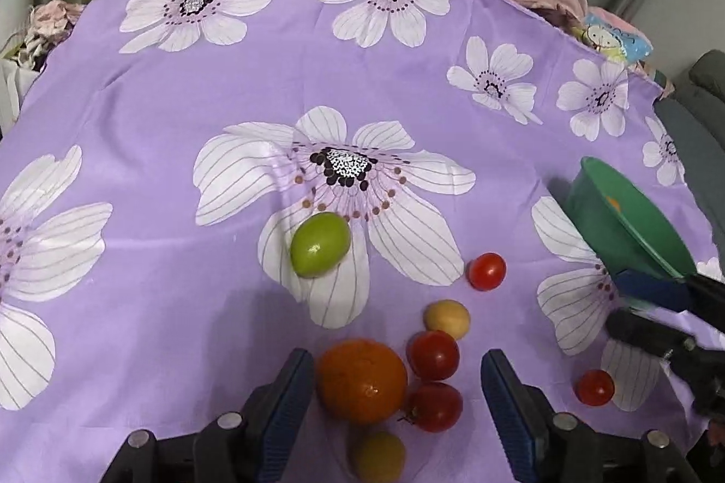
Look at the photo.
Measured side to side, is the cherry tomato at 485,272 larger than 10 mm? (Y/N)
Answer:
Y
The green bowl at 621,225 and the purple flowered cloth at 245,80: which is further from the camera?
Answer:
purple flowered cloth
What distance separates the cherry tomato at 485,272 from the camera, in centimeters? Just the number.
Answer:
23.4
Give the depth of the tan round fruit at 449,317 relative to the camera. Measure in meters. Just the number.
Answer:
0.196
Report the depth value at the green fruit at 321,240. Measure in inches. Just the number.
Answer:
7.3
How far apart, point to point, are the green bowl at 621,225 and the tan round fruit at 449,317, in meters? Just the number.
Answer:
0.196
